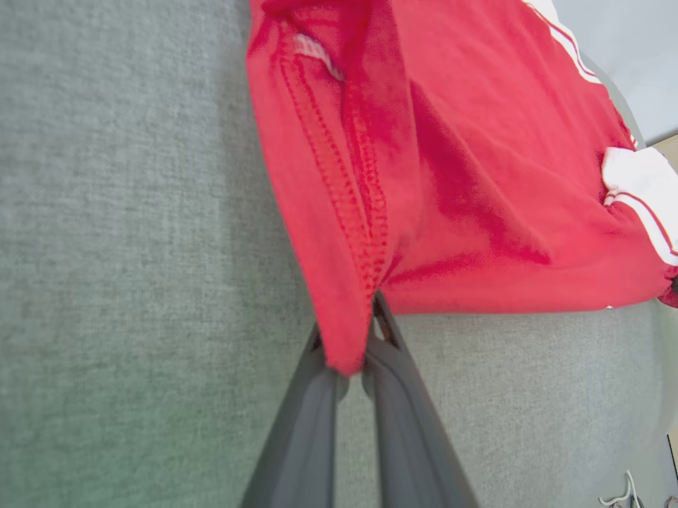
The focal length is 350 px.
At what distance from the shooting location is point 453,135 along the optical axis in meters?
0.152

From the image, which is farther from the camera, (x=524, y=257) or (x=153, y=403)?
(x=524, y=257)

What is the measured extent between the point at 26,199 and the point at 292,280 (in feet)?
0.218

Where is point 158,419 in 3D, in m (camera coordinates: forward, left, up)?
(0.084, 0.043, -0.039)

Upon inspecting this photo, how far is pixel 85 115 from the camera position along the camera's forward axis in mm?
86

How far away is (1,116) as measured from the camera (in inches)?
3.03

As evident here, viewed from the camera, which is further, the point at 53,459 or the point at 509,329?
the point at 509,329

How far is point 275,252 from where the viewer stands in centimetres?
10.4

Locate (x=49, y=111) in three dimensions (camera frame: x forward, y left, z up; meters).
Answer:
(0.082, 0.070, 0.034)

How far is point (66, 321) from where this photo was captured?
77 mm

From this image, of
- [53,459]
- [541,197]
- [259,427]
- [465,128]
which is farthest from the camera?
[541,197]

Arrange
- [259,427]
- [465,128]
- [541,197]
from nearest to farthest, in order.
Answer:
[259,427]
[465,128]
[541,197]

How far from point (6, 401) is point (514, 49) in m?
0.305

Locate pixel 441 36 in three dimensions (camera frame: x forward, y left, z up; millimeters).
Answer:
(181, -55, 117)

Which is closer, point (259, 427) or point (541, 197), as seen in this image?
point (259, 427)

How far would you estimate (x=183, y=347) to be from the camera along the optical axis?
0.089m

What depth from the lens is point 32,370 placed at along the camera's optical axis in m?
0.073

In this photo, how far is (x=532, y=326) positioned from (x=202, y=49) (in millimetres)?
200

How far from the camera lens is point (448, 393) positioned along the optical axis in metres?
0.144

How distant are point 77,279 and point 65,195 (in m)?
0.020

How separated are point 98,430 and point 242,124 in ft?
0.287

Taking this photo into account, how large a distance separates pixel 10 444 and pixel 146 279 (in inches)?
1.65

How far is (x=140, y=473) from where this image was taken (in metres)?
0.081
